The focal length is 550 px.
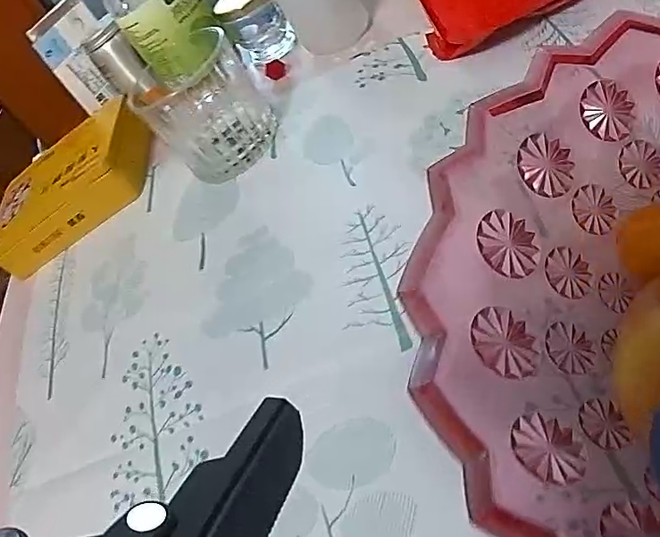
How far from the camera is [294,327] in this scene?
0.973ft

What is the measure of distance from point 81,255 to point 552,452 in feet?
1.37

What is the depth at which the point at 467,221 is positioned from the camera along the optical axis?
0.682 feet

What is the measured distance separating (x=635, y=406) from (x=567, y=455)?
2.8 cm

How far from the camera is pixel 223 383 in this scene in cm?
30.1

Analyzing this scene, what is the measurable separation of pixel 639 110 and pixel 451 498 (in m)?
0.20

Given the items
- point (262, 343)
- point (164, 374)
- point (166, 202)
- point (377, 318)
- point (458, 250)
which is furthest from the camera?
point (166, 202)

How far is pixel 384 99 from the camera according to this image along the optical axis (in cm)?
36.5

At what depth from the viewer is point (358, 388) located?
259 millimetres

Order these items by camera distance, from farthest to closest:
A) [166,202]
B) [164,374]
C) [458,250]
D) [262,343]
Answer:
1. [166,202]
2. [164,374]
3. [262,343]
4. [458,250]

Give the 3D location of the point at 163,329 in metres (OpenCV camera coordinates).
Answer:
(-0.110, 0.039, 0.348)

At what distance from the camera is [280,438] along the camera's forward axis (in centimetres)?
10.8

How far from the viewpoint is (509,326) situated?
193 mm

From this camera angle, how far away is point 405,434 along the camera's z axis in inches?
9.28

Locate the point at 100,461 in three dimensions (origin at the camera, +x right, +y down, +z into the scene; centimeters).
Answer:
(-15.4, 12.0, 31.9)

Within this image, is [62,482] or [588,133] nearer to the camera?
[588,133]

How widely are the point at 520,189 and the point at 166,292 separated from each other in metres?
0.25

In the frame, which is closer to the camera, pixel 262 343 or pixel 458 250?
pixel 458 250

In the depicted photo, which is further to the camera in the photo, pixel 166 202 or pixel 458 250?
pixel 166 202

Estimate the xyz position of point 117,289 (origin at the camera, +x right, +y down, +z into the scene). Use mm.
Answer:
(-164, 16, 397)

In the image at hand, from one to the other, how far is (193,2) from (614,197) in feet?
1.21

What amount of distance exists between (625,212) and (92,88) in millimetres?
503

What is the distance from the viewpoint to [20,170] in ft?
4.88
